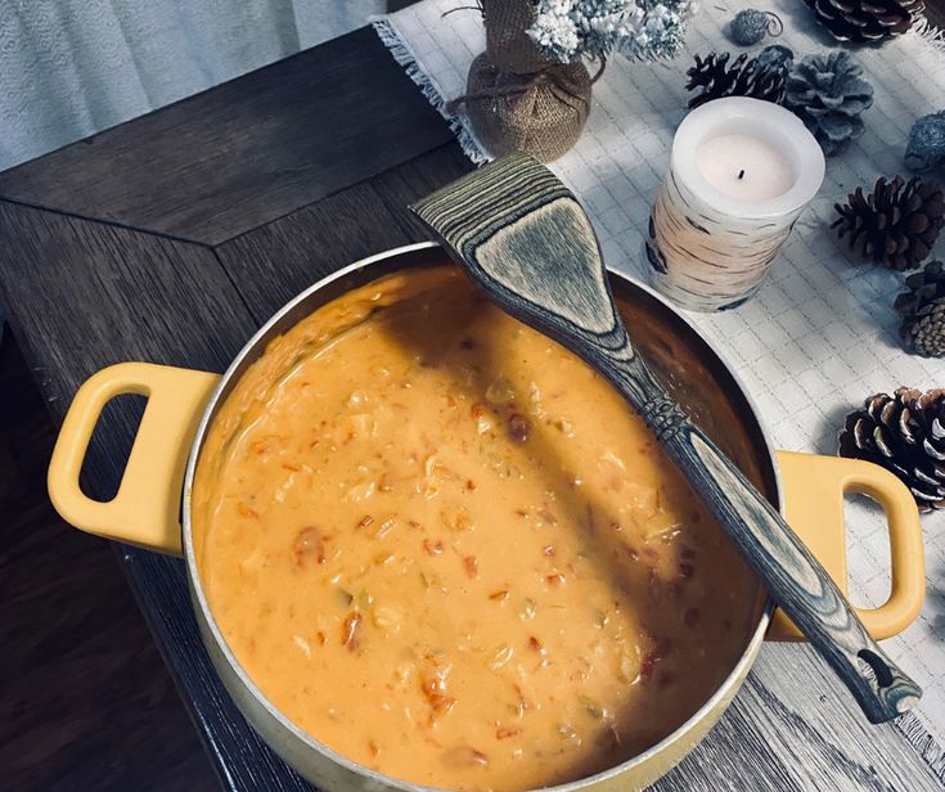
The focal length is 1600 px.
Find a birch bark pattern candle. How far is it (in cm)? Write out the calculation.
Position in the image: (729, 199)
Edge pixels: (680, 305), (775, 104)
Size in pixels = sqrt((775 - 680)**2 + (305 - 104)**2) = 222 px
Real size ~ 10.6 cm
Depth = focal length * real size / size in pixels = 1600 * 10.6 / 222 = 76.4 cm
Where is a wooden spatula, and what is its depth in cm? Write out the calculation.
Position in the image: (589, 324)
Edge pixels: (469, 174), (905, 710)
Size in pixels = sqrt((905 - 469)**2 + (710 - 174)**2) = 691 px
Real size ~ 29.6 cm
Depth = focal length * real size / size in pixels = 1600 * 29.6 / 691 = 68.5 cm
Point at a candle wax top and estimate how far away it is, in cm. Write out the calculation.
Position in the image: (745, 167)
Edge pixels: (696, 153), (795, 180)
Size in pixels = sqrt((795 - 696)**2 + (180 - 153)**2) = 103 px
Real size ~ 4.9 cm
Depth = focal length * real size / size in pixels = 1600 * 4.9 / 103 = 76.1 cm
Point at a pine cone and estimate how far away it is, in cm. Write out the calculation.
Position in the image: (829, 98)
Edge pixels: (817, 55), (844, 148)
Size in pixels = sqrt((844 - 817)**2 + (148 - 55)**2) = 97 px
Real size ~ 5.1 cm
Depth = focal length * real size / size in pixels = 1600 * 5.1 / 97 = 84.1 cm
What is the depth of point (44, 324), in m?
0.807
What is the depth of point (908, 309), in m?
0.799
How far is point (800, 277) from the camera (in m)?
0.826
